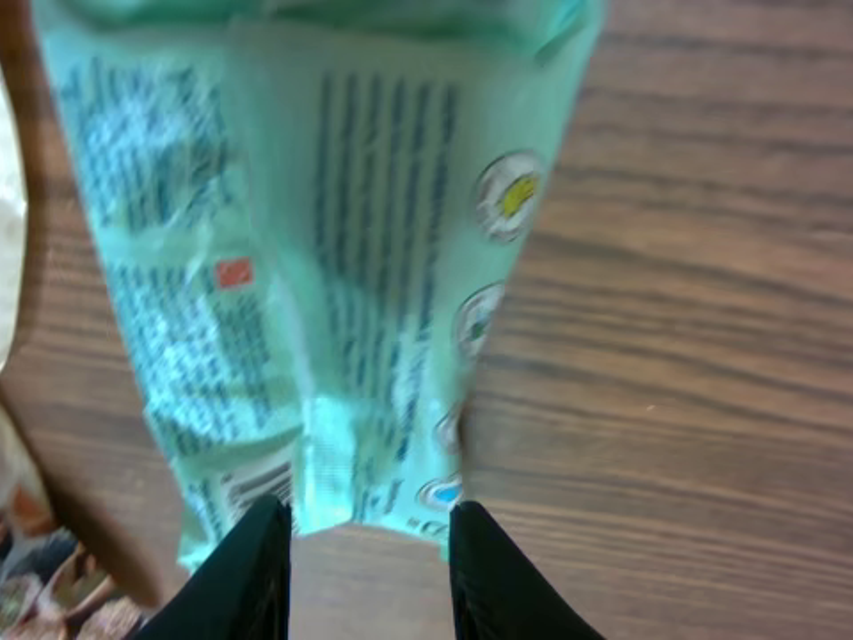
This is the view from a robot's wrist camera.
[INFO] Up/down (gripper camera) from the tool axis to the teal packet: up
[INFO] gripper advance to level with the teal packet (centimeters): 0.8
[INFO] the teal packet left-right offset from the gripper axis (centimeters): left: 1.0
